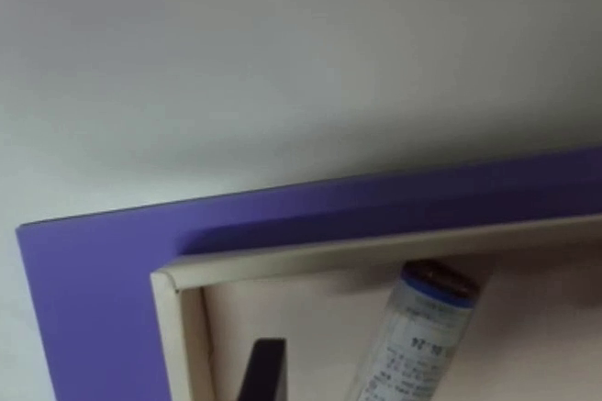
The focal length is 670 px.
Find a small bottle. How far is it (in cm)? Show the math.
Position in the image: (404, 364)
Edge pixels: (366, 355), (437, 386)
Apparent span = sqrt((437 - 366)^2 + (386 - 355)^2) = 77 px
Real span ≈ 2.3 cm
Distance from the camera = focal length * real span / apparent span = 670 * 2.3 / 77 = 20.0 cm
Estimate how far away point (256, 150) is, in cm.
21.2
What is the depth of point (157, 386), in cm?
23.0
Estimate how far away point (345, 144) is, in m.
0.212
